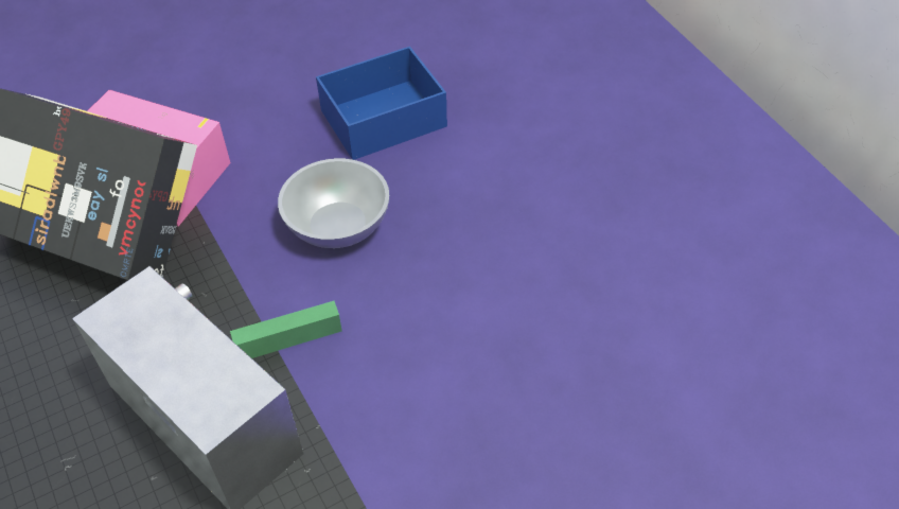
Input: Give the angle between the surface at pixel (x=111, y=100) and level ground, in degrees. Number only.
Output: 0
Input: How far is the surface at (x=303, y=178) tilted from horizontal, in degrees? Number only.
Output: 73
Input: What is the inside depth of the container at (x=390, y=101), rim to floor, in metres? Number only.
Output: 0.035
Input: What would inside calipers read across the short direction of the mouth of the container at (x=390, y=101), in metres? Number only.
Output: 0.065
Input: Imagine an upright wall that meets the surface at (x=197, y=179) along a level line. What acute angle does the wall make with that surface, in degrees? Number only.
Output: 0
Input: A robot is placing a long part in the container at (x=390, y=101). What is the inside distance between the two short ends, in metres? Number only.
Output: 0.083
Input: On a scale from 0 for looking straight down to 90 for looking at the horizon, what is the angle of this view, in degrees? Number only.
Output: 40
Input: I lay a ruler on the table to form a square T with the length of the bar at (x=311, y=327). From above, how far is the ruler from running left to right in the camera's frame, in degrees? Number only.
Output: 71
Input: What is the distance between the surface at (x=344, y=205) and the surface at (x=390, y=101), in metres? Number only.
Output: 0.128
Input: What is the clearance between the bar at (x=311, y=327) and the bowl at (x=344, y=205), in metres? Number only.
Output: 0.048
